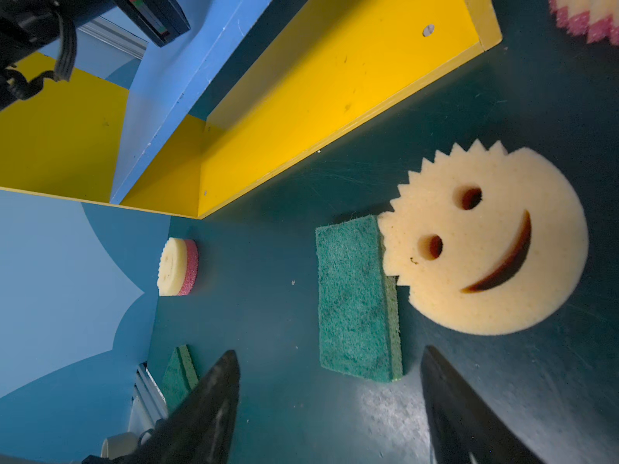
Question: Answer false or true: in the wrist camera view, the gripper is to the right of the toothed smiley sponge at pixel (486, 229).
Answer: False

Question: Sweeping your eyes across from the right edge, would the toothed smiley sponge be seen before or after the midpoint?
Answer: Before

